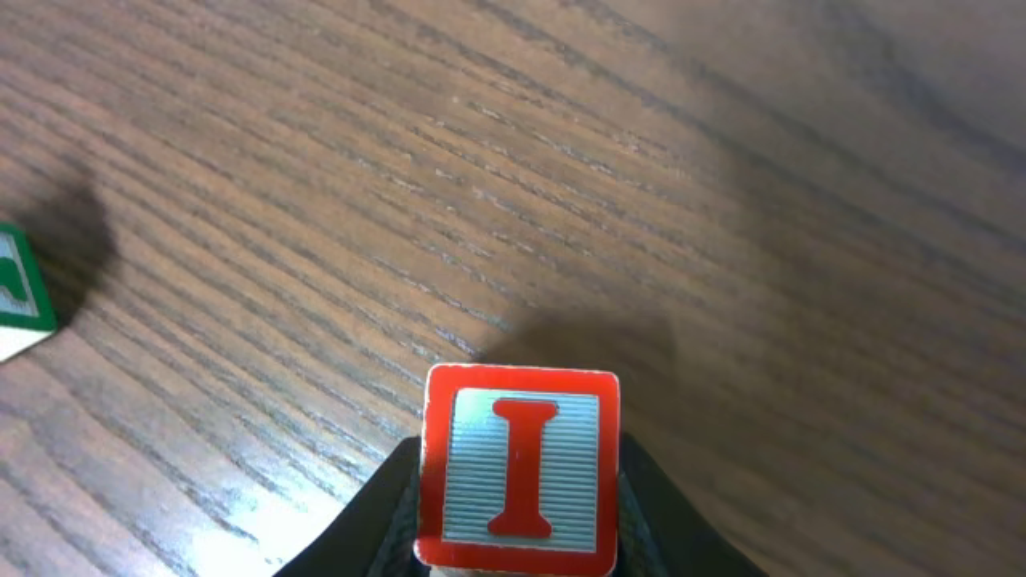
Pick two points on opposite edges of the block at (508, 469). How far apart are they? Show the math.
Physical size ≈ 2.9 cm
Endpoints: (420, 464), (615, 475)
Size in the image = √((615 - 420)² + (475 - 464)²) = 195 px
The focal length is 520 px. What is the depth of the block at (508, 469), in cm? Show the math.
Distance from the camera = focal length · physical size / size in the image = 520 · 2.9 / 195 = 7.7 cm
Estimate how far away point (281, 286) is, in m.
0.118
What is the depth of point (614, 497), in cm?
7.6
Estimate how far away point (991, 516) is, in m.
0.100
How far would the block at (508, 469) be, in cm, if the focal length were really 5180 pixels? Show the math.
Distance from the camera = focal length · physical size / size in the image = 5180 · 2.9 / 195 = 77.0 cm
